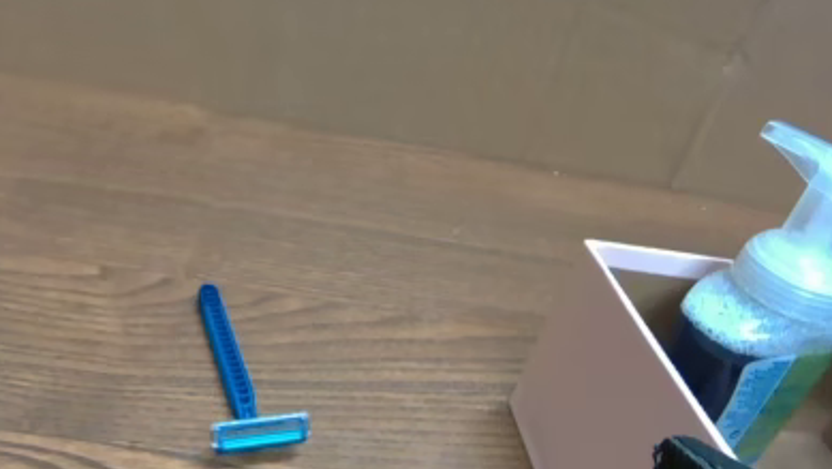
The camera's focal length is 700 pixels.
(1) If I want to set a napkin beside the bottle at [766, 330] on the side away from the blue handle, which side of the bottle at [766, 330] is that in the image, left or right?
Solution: right
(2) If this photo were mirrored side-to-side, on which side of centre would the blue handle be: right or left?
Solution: right
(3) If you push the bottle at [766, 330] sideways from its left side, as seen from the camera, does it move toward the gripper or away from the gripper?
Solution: away from the gripper
